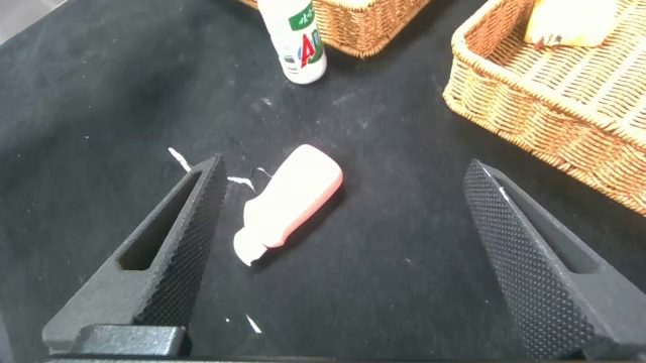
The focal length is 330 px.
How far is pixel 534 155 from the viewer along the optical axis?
0.28m

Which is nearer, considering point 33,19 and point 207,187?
point 207,187

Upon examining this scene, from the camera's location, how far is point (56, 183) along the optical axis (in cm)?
39.4

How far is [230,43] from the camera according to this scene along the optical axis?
1.446 ft

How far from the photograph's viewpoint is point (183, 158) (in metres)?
0.37

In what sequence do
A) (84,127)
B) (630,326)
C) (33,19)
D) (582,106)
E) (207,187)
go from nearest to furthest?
(630,326)
(207,187)
(582,106)
(84,127)
(33,19)

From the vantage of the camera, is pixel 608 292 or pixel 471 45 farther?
pixel 471 45

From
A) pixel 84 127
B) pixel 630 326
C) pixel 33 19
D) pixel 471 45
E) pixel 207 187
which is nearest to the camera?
pixel 630 326

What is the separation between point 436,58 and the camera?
0.35 metres

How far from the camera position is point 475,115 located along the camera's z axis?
30.1 cm

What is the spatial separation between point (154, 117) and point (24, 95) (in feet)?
0.85

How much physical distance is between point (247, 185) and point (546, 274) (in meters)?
0.29

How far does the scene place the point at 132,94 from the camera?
0.44 meters

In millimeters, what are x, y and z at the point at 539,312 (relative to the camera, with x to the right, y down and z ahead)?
(52, 30, 77)

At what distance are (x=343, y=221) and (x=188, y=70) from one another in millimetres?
305

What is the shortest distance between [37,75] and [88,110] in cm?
16.1

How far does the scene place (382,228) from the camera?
0.28 meters

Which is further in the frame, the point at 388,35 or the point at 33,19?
the point at 33,19

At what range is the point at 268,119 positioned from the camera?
36.6 centimetres

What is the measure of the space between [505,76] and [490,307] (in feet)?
0.57

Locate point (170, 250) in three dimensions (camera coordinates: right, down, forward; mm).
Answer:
(-39, 17, 84)

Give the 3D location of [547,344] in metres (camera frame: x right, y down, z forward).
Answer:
(0.052, 0.036, 0.074)
